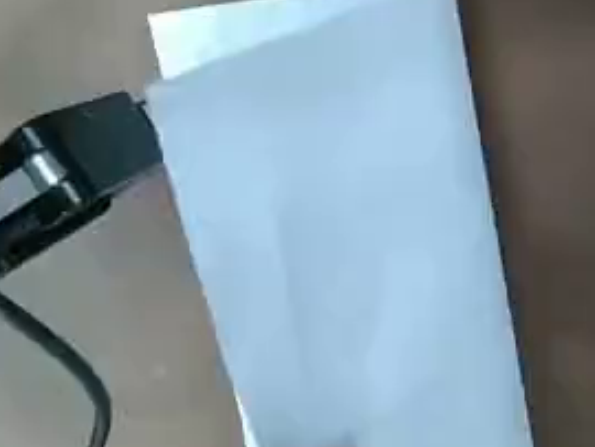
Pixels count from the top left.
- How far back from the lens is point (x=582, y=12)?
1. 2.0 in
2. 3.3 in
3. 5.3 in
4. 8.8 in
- 4.
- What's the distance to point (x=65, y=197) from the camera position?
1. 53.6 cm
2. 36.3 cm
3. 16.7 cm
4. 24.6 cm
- 4.
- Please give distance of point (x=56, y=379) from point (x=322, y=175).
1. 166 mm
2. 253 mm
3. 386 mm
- 3.
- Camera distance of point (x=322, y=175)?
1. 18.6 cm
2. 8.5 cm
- 1.
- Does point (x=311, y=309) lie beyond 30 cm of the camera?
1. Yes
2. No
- 2.
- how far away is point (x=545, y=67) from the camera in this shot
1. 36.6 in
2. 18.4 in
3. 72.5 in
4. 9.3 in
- 4.
